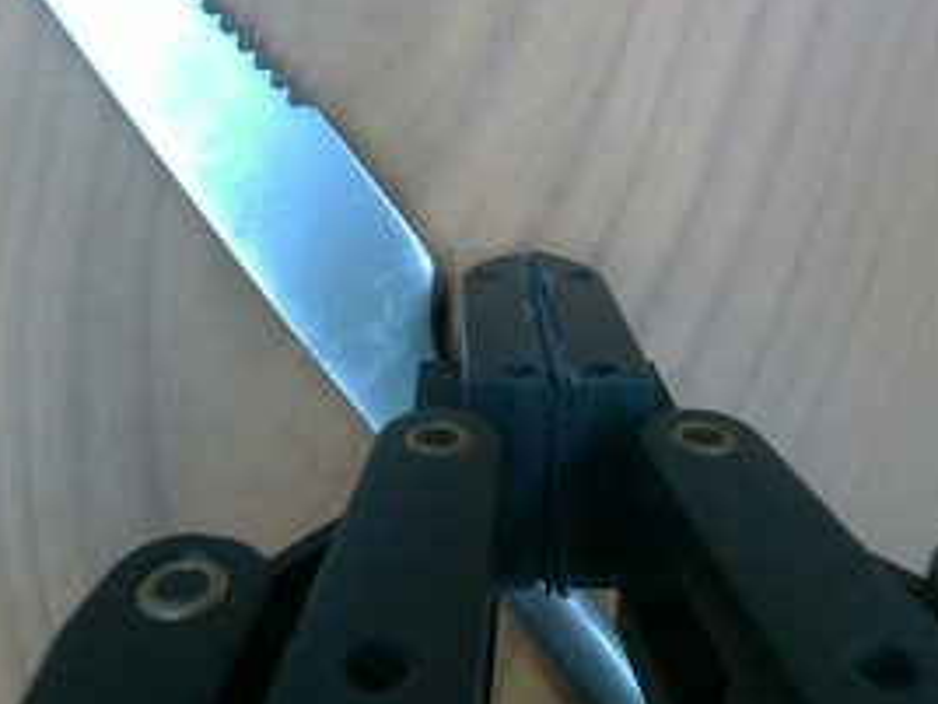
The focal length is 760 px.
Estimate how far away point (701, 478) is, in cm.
6.7
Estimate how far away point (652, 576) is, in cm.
7.2
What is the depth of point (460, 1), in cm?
10.0
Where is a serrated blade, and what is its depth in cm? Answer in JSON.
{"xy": [309, 225], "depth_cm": 9.9}
